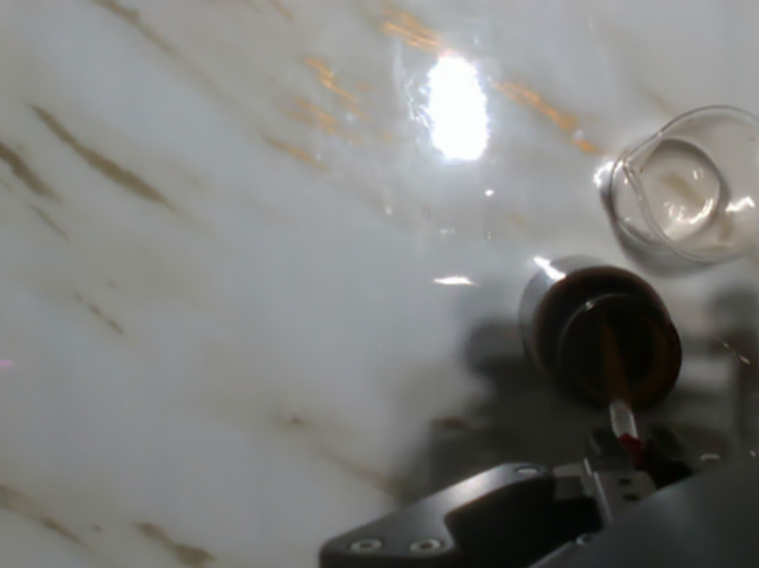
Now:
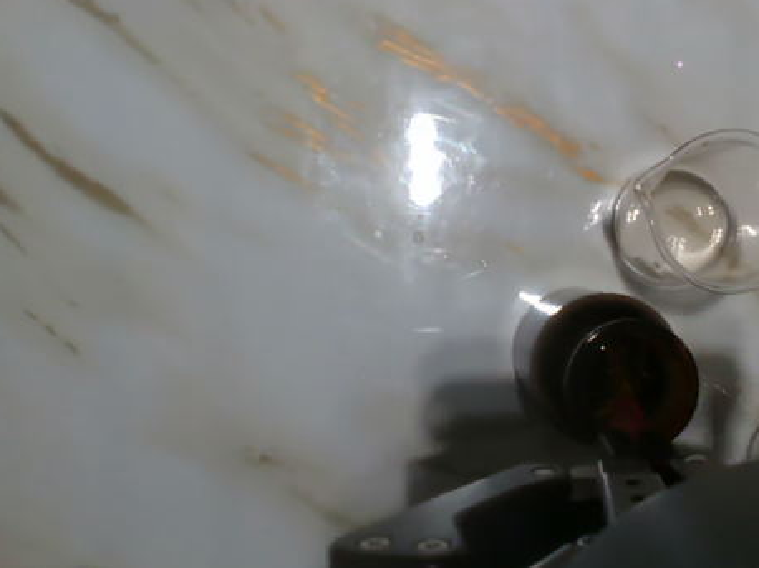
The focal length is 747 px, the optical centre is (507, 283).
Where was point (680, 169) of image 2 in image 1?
[674, 139]
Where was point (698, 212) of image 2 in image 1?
[694, 177]
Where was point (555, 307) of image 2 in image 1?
[555, 277]
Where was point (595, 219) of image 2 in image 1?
[593, 187]
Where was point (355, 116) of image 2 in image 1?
[362, 98]
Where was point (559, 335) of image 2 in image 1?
[555, 307]
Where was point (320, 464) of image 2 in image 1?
[344, 423]
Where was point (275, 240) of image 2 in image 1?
[294, 219]
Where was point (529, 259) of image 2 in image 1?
[531, 228]
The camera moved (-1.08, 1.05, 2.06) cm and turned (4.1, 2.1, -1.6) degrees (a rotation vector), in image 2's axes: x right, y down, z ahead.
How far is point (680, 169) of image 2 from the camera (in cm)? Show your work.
In image 1: (674, 139)
Lens distortion: small
Corrected for the turn = (674, 139) rotated by (-4.1, -2.1, 1.6) degrees = (647, 199)
Disparity in x = 647 − 680 = -33 px
Pixels from centre = 647 − 507 = 140 px
Depth = (focal length × move right − pixels from centre × move ahead) / disparity = (747 × (-1.08) − 140 × 2.06) / (-33) = (-806.76 − 288.4) / (-33) = -1095.16 / (-33) = 33.2 cm
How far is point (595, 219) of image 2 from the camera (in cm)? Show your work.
In image 1: (593, 187)
Lens distortion: small
Corrected for the turn = (593, 187) rotated by (-4.1, -2.1, 1.6) degrees = (567, 243)
Disparity in x = 567 − 595 = -28 px
Pixels from centre = 567 − 507 = 60 px
Depth = (focal length × move right − pixels from centre × move ahead) / disparity = (747 × (-1.08) − 60 × 2.06) / (-28) = (-806.76 − 123.6) / (-28) = -930.36 / (-28) = 33.2 cm
